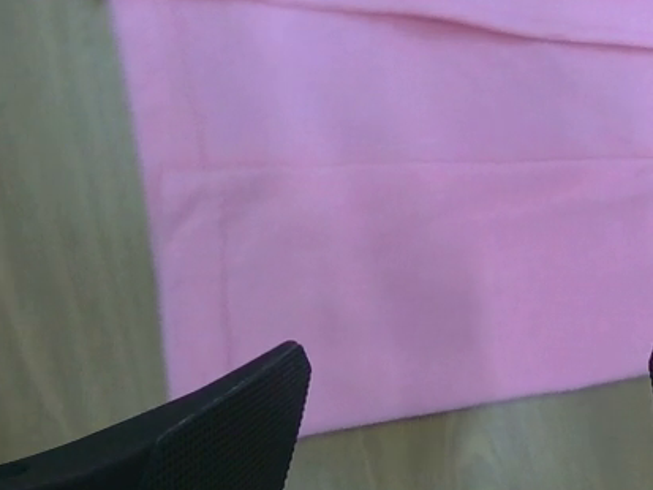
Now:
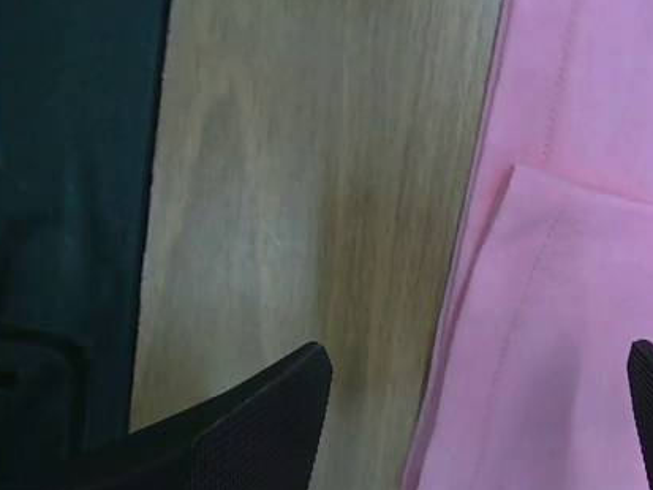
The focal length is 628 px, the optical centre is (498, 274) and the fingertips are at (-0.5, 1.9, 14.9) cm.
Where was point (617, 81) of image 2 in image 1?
[223, 93]
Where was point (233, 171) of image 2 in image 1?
out of view
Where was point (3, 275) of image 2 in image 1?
out of view
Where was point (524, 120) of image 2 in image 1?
[164, 140]
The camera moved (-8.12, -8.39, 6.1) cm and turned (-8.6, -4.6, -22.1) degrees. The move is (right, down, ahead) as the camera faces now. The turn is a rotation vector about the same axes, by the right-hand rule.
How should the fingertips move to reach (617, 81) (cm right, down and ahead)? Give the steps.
Same point in image 1: (223, 93)
Lens distortion: small
Corrected for the turn = (223, 93) rotated by (8.6, 4.6, 22.1) degrees = (373, -93)
Disparity in x = 373 − 617 = -244 px
Pixels from centre = 373 − 498 = -125 px
Depth = (focal length × move right − pixels from centre × move ahead) / disparity = (628 × (-8.12) − (-125) × 6.1) / (-244) = (-5099.36 − (-762.5)) / (-244) = -4336.86 / (-244) = 17.8 cm
Right of the camera = (x − centre x) × depth / focal length = (617 − 498) × 17.8 / 628 = 3.4 cm
Down from the camera = (y − centre y) × depth / focal length = (81 − 274) × 17.8 / 628 = -5.5 cm
From the fingertips = (right, down, depth) − fingertips = (3.4, -5.5, 17.8) − (-0.5, 1.9, 14.9) = (3.9, -7.4, 2.9) cm
Between the fingers? no
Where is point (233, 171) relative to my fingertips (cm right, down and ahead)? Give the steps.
Same point in image 1: out of view, so can't triangulate
Depth by eye ≈ 16.5 cm
Right of the camera = (x − centre x) × depth / focal length = (233 − 498) × 16.5 / 628 = -7.0 cm
Down from the camera = (y − centre y) × depth / focal length = (171 − 274) × 16.5 / 628 = -2.7 cm
From the fingertips = (right, down, depth) − fingertips = (-7.0, -2.7, 16.5) − (-0.5, 1.9, 14.9) = (-6.5, -4.6, 1.6) cm
Between the fingers? no
